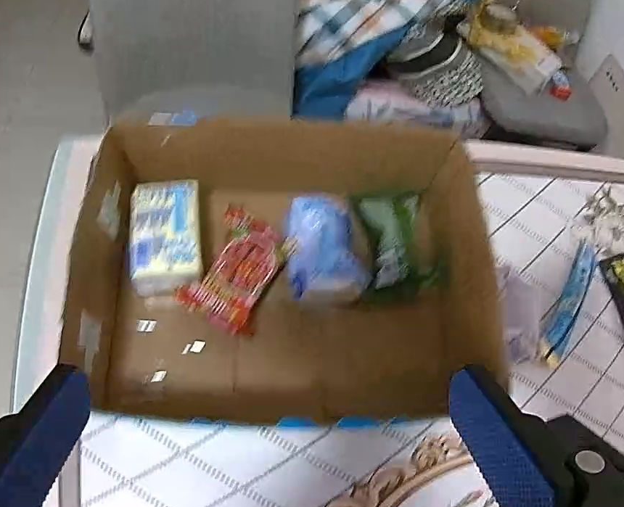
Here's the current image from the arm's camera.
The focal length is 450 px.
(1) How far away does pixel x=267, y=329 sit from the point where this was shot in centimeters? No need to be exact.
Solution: 40
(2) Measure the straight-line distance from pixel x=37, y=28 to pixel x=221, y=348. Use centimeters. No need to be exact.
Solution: 182
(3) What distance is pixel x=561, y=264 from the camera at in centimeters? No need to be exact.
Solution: 48
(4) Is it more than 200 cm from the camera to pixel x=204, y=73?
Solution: No
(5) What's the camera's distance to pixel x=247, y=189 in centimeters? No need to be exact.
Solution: 45
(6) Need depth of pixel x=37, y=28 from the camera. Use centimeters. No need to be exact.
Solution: 144
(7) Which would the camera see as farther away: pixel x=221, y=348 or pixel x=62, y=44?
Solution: pixel x=62, y=44
